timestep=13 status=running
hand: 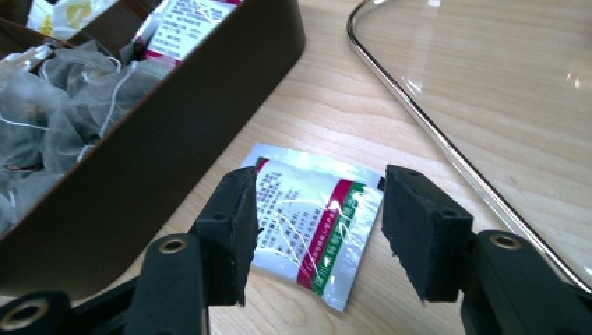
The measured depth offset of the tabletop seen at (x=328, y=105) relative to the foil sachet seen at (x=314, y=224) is 49 mm.
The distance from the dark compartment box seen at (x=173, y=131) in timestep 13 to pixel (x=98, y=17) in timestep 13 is 134 mm.
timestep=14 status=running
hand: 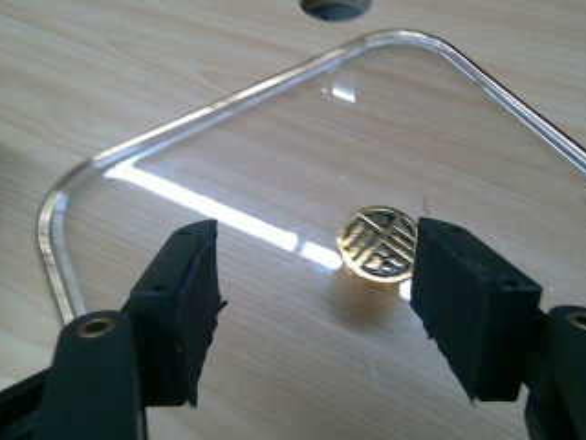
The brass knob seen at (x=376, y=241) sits 157 mm from the camera.
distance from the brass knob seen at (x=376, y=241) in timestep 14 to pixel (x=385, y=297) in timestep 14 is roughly 30 mm
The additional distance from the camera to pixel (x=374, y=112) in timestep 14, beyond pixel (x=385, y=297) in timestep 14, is 53 mm.
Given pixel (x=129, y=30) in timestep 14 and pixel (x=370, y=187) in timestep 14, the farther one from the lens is pixel (x=129, y=30) in timestep 14.
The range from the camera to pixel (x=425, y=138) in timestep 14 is 214 mm.
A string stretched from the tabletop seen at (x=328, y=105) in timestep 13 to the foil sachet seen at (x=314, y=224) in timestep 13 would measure 83 mm.
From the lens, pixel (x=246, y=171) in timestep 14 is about 206 mm away.
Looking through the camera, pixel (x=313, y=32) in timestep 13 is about 235 mm away.
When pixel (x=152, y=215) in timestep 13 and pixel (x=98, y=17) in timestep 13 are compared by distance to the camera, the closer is pixel (x=152, y=215) in timestep 13.
